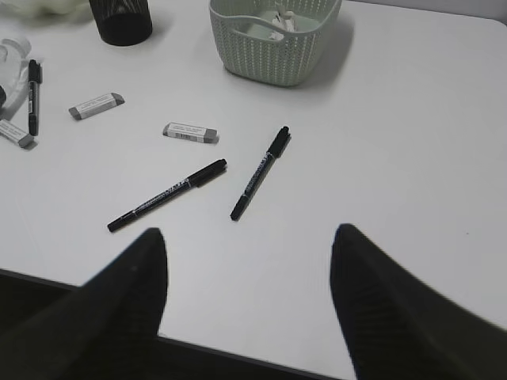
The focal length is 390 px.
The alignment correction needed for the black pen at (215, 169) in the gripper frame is 0.03 metres to the left and 0.10 metres down.
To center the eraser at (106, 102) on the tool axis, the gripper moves 0.17 metres to the left and 0.04 metres down.
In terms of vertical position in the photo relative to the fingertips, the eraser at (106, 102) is further up.
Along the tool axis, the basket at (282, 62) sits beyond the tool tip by 0.39 metres.
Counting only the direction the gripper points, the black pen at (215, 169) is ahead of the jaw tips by 0.29 metres.
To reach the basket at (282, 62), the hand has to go right.
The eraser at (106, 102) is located 0.42 metres from the end effector's fingertips.
